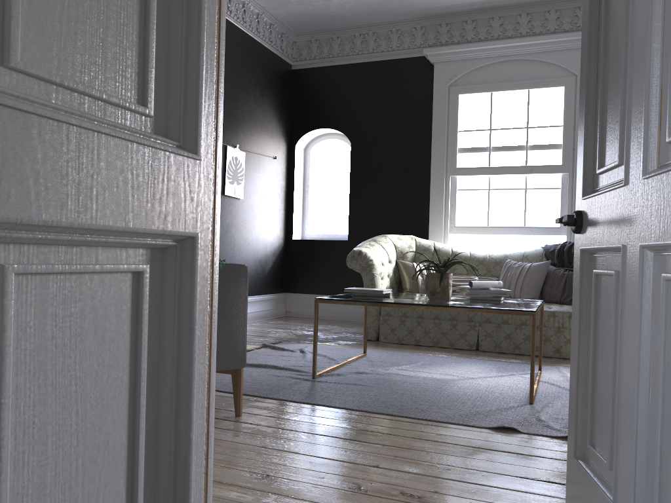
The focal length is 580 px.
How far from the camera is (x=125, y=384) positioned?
1115 mm

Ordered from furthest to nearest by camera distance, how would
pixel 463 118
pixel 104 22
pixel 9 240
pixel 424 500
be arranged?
pixel 463 118 → pixel 424 500 → pixel 104 22 → pixel 9 240

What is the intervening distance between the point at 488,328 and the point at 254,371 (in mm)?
2435

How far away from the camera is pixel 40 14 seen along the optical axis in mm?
912

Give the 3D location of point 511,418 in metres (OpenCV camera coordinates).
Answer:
(0.95, 0.84, 3.14)

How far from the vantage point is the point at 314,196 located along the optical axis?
330 inches

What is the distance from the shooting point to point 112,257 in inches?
42.1

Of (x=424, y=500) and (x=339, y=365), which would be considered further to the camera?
(x=339, y=365)

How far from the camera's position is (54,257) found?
951 millimetres

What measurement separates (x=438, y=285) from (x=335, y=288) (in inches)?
155

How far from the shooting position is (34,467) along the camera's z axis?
0.93 meters

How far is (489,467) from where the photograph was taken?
2401mm

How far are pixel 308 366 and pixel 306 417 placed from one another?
53.8 inches

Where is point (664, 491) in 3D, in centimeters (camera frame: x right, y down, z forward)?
(74, 51, 130)

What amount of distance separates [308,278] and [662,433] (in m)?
6.83

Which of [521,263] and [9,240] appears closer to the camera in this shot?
[9,240]

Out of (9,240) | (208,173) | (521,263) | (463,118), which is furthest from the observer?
(463,118)

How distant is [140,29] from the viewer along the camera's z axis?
1122 millimetres

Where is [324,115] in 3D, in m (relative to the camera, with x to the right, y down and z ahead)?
(-0.16, -2.02, 7.96)

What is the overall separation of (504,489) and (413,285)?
13.6 feet

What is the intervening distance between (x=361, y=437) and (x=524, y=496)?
2.80 feet

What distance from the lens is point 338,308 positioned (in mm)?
7855
